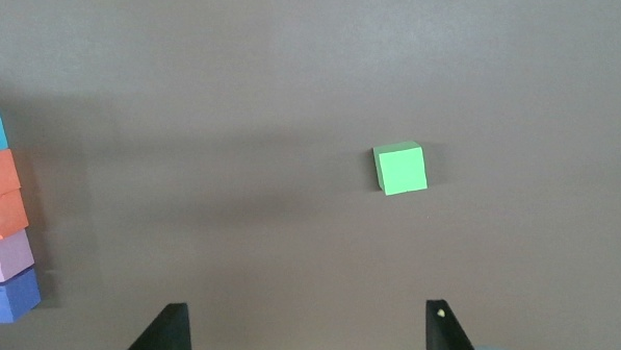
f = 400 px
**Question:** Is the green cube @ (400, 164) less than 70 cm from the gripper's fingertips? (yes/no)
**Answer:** Yes

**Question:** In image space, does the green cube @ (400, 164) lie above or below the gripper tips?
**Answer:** Above

